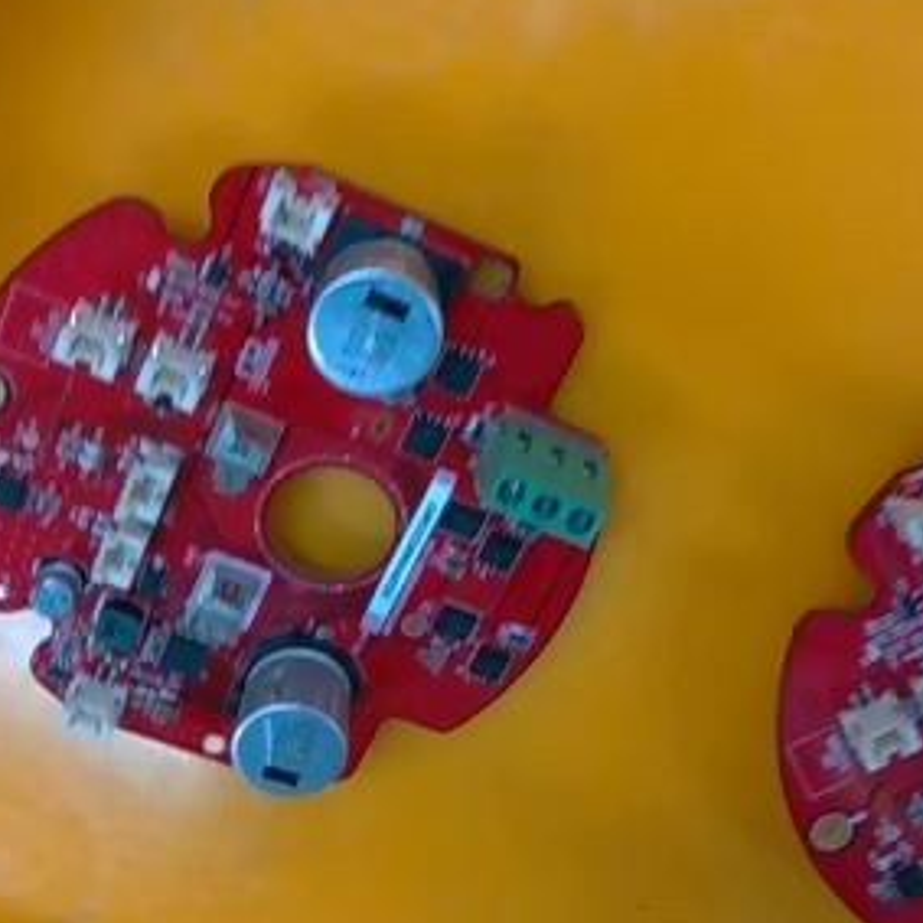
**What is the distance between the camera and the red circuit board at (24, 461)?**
6.9 in

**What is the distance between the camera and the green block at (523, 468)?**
6.6 in

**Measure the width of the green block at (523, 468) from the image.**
0.7 in

